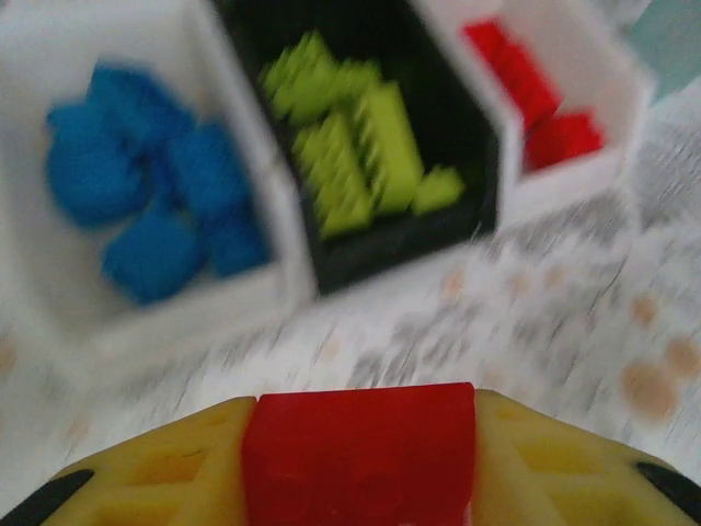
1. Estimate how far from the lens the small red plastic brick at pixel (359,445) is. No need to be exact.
The small red plastic brick at pixel (359,445) sits about 8 centimetres away.
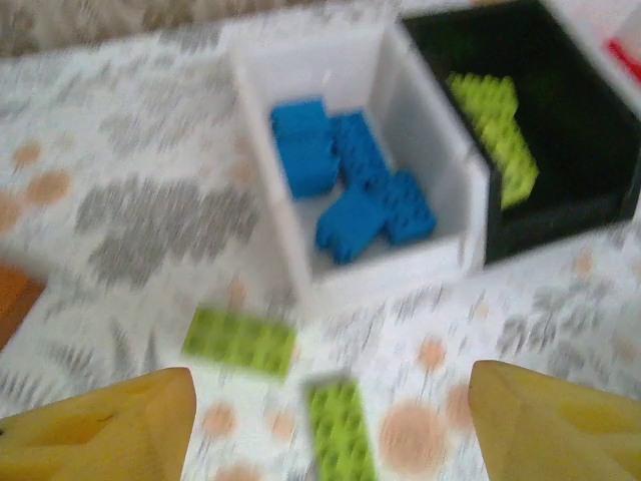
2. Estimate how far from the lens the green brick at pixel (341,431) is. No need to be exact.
The green brick at pixel (341,431) sits about 22 centimetres away.
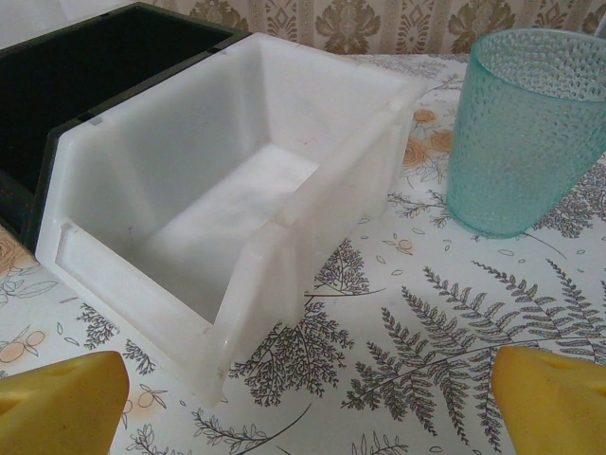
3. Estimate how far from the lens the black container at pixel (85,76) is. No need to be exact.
The black container at pixel (85,76) sits about 27 centimetres away.
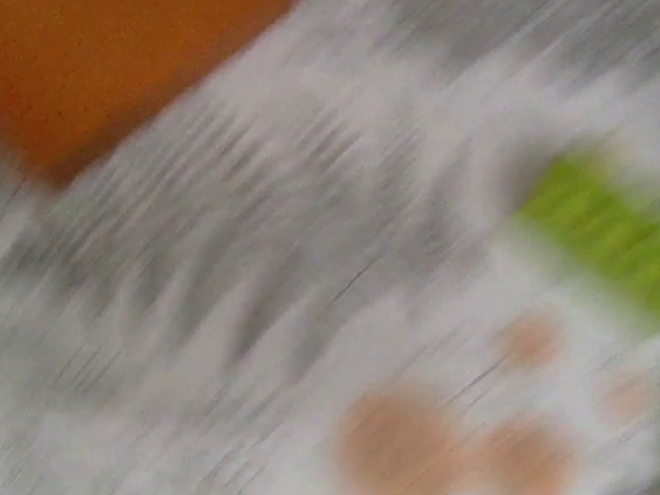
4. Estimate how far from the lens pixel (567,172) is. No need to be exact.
Pixel (567,172) sits about 24 centimetres away.
